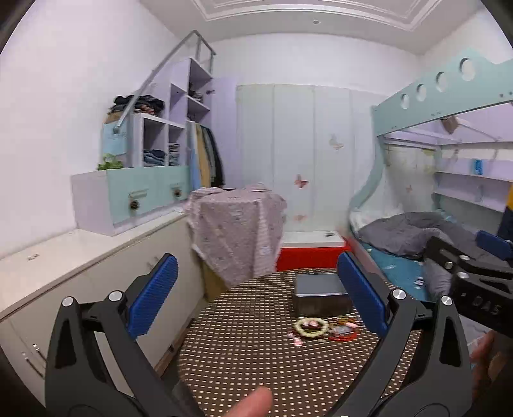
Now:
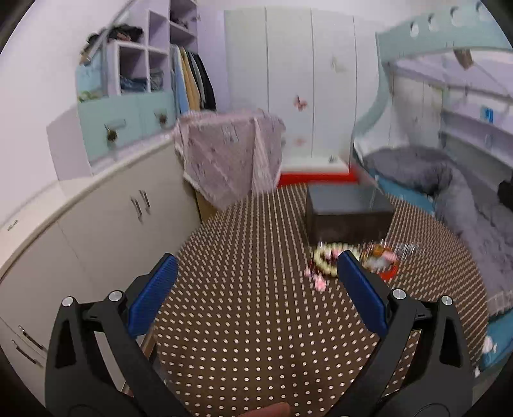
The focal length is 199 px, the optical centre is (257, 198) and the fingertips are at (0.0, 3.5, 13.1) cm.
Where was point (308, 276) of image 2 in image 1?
[290, 338]
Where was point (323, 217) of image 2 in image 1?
[305, 298]
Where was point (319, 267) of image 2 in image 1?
[298, 332]
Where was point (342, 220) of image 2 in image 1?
[319, 300]
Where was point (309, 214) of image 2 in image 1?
[294, 296]
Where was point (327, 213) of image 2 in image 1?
[307, 296]
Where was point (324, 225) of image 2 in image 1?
[305, 304]
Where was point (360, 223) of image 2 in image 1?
[334, 301]
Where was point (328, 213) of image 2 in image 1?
[308, 296]
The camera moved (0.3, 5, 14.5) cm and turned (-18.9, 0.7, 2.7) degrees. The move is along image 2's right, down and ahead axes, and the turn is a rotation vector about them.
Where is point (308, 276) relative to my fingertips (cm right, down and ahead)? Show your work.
Match in image 1: (290, 338)
Lens distortion: too large to triangulate
Depth by eye ≈ 25.2 cm
Right of the camera ≈ 6.9 cm
Down from the camera ≈ 10.8 cm
Offset = (right, down, depth) - fingertips = (6.9, 10.8, 25.2) - (0.0, 3.5, 13.1) = (6.9, 7.3, 12.1) cm
Between the fingers? no
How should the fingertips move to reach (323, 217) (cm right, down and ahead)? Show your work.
Match in image 1: (305, 298)
Lens distortion: too large to triangulate
Depth by eye ≈ 27.8 cm
Right of the camera ≈ 9.7 cm
Down from the camera ≈ 2.7 cm
Offset = (right, down, depth) - fingertips = (9.7, 2.7, 27.8) - (0.0, 3.5, 13.1) = (9.7, -0.8, 14.7) cm
Between the fingers? no
